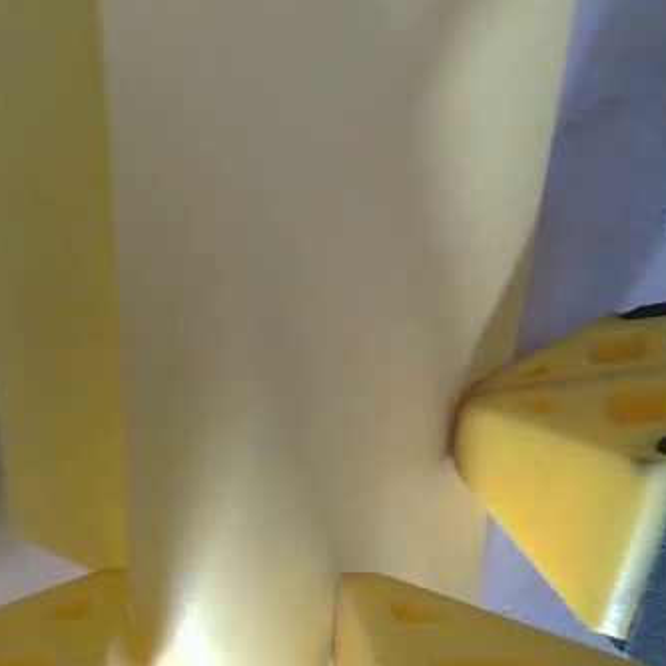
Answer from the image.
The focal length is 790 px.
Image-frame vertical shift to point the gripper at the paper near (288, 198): Up.
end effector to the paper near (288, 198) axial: 2.5 cm.
